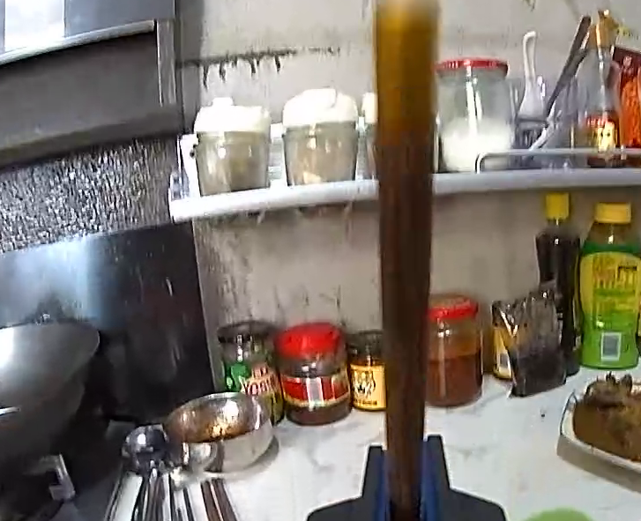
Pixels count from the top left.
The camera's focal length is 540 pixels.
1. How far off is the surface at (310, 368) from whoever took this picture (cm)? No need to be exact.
About 64 centimetres from the camera.
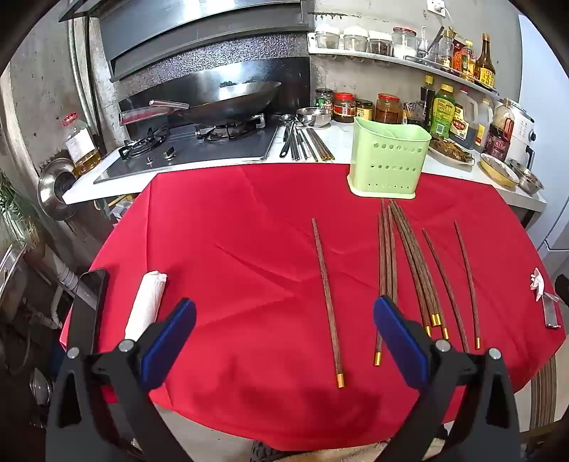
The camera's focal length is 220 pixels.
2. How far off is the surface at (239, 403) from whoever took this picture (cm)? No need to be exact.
About 18 centimetres from the camera.
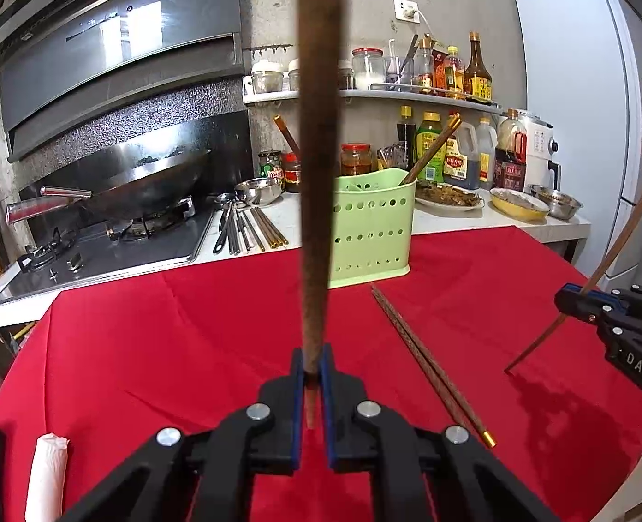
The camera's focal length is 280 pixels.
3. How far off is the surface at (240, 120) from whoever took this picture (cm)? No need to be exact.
About 73 centimetres from the camera.
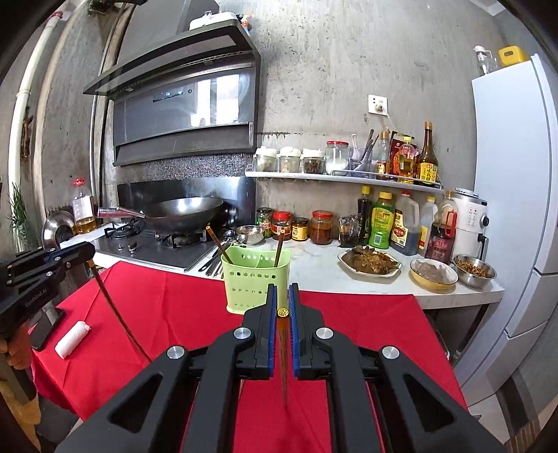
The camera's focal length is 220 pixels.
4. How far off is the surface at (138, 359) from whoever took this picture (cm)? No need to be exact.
About 29 centimetres from the camera.
